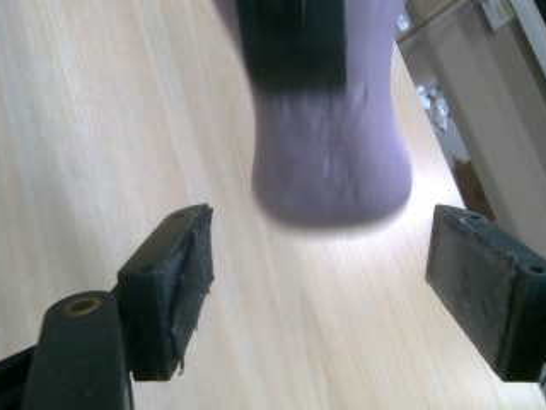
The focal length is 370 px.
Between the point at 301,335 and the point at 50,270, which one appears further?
the point at 301,335

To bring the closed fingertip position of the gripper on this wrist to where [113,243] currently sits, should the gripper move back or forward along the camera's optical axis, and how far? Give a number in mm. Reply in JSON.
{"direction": "forward", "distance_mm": 72}

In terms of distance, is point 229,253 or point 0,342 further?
point 229,253

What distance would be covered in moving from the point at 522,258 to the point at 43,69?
0.22 meters

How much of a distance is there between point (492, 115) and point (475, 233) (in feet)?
3.40

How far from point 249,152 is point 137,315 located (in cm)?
20.4

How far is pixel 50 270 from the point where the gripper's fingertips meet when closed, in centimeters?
12.3

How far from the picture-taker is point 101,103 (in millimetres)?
206

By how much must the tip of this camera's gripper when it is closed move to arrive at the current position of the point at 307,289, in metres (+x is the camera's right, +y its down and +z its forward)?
(0.011, 0.051, 0.141)

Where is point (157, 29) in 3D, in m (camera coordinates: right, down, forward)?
(-0.077, -0.117, 0.250)

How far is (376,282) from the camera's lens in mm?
304

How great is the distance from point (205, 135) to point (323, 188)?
0.16 m

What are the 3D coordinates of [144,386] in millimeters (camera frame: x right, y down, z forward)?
(-58, 83, 170)

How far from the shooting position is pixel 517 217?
3.037ft

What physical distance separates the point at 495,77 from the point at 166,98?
0.98 metres

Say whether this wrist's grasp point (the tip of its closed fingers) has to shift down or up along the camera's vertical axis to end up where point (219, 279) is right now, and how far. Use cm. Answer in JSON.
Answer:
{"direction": "down", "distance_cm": 3.6}

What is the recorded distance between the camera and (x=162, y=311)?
6.9 cm

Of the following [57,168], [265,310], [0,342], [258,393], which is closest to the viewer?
[0,342]

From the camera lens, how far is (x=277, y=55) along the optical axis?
3.19 inches

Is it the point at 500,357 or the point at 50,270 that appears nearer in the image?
the point at 500,357

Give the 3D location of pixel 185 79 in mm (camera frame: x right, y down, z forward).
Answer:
(-58, -84, 250)

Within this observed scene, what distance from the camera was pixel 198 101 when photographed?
0.25 metres

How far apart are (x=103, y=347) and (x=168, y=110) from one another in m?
0.20

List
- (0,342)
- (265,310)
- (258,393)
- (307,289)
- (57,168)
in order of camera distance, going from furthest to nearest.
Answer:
(307,289)
(265,310)
(258,393)
(57,168)
(0,342)

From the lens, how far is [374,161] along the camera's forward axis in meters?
0.10

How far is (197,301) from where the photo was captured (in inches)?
3.43

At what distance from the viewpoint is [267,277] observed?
9.26 inches
